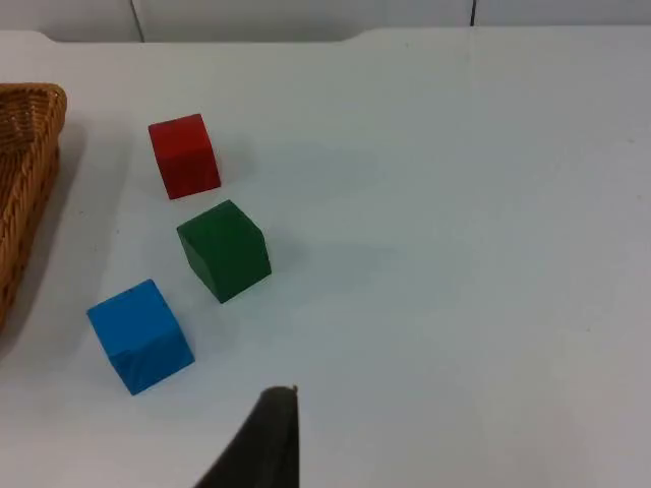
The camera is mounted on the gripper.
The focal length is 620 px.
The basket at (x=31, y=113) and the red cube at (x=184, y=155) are 17.3 cm apart.
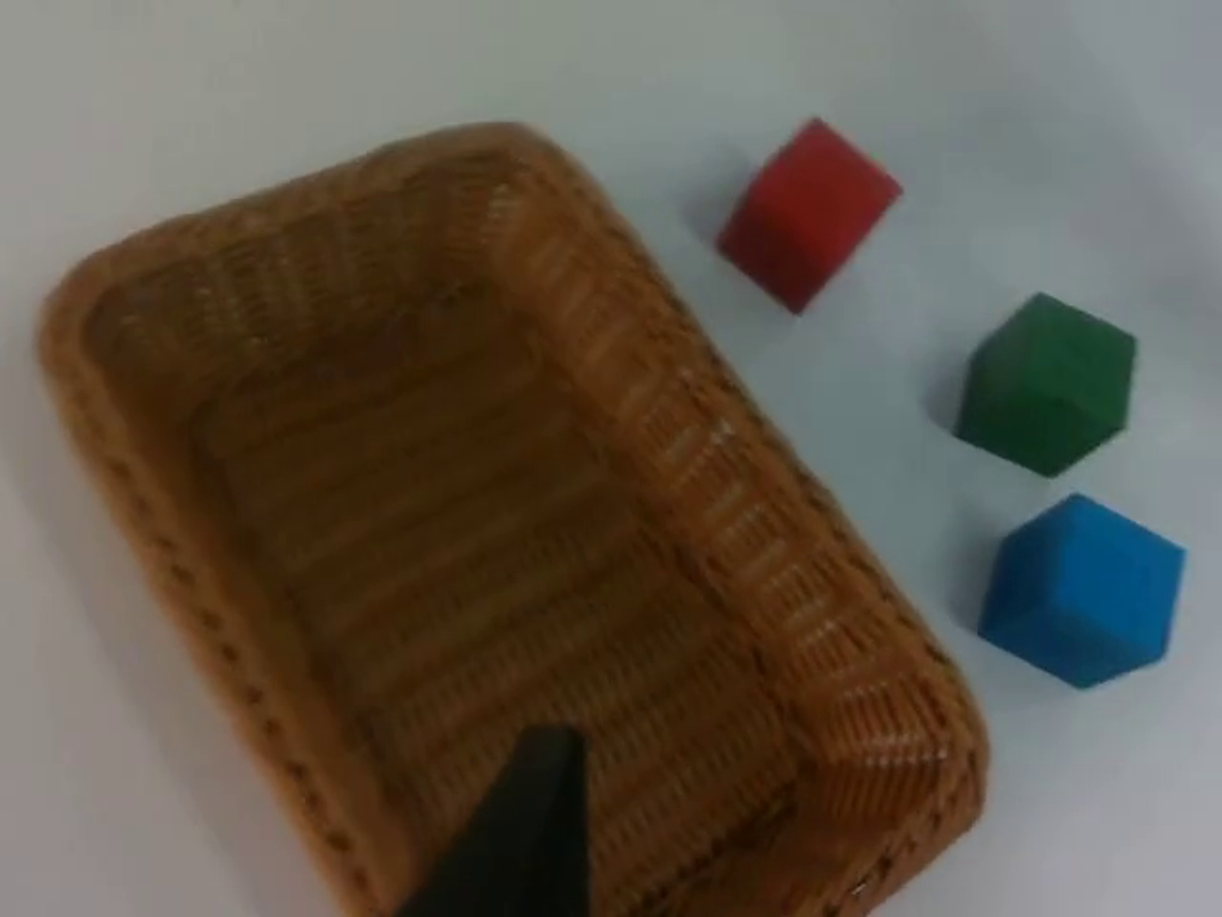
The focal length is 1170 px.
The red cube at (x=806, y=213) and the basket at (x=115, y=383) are 27.1 cm apart.
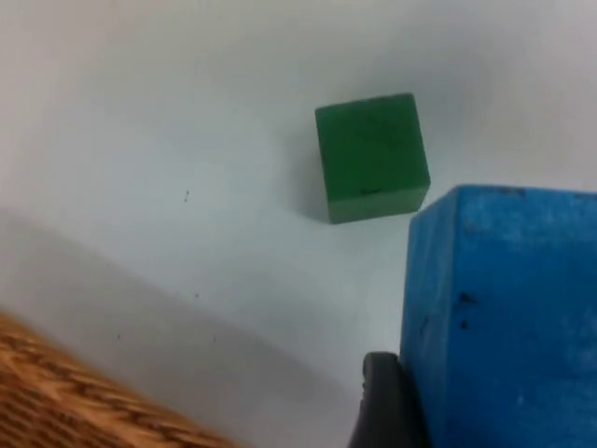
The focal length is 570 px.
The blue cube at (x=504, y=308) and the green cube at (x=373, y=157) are 19.5 cm apart.
